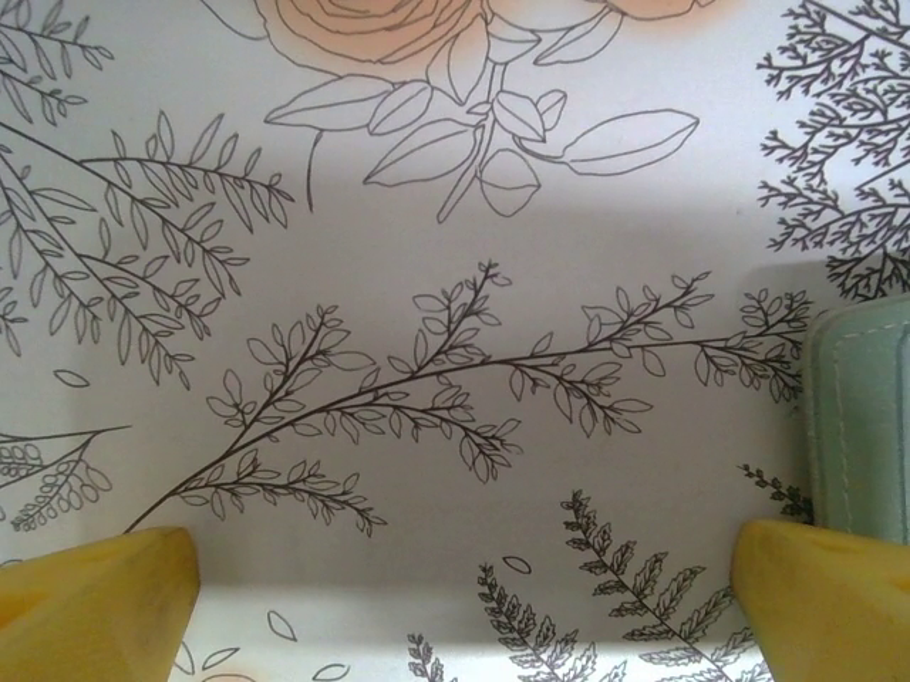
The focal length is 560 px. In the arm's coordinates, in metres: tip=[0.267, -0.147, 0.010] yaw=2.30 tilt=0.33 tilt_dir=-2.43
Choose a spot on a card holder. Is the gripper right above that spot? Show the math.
Card holder: pixel (858, 344)
Going straight down, the gripper lands at: (470, 544)
Offset right in the picture ≈ 0.056 m
Offset up in the picture ≈ 0.034 m
Picture right, in the arm's axes = (cos(yaw), sin(yaw)) = (cos(2.30), sin(2.30)) = (-0.666, 0.746)
Picture up, in the arm's axes = (-sin(yaw), cos(yaw)) = (-0.746, -0.666)
Move = offset right × picture right + offset up × picture up = 0.056 × (-0.666, 0.746) + 0.034 × (-0.746, -0.666) = (-0.063, 0.019) m
New position = tip + move = (0.267, -0.147) + (-0.063, 0.019) = (0.204, -0.128) m
Length of the move = √((-0.063)² + 0.019²) = 0.066 m
Lined up (within 0.02 m)? 0.066 ≥ 0.02, so no
